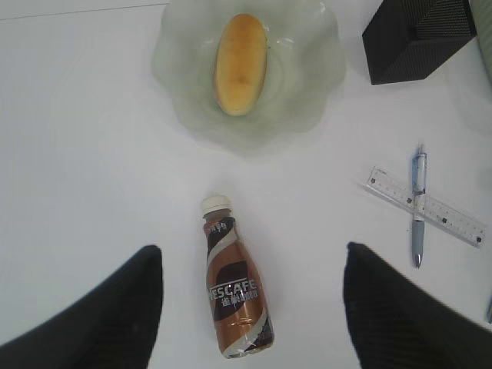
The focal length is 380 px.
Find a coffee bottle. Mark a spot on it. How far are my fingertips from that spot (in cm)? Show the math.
Where the fingertips would meet: pixel (253, 271), depth ≈ 12.0 cm
Coffee bottle: pixel (236, 289), depth ≈ 38.0 cm
Ahead = object depth - fingertip depth = 38.0 - 12.0 = 26.0 cm
Right of the fingertips ≈ -1.2 cm
Down from the fingertips ≈ 8.6 cm
Total distance = √(ahead² + right² + down²) = √(26.0² + (-1.2)² + 8.6²) = 27.4 cm
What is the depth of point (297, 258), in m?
0.445
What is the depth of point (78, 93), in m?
0.468
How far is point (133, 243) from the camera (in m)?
0.440
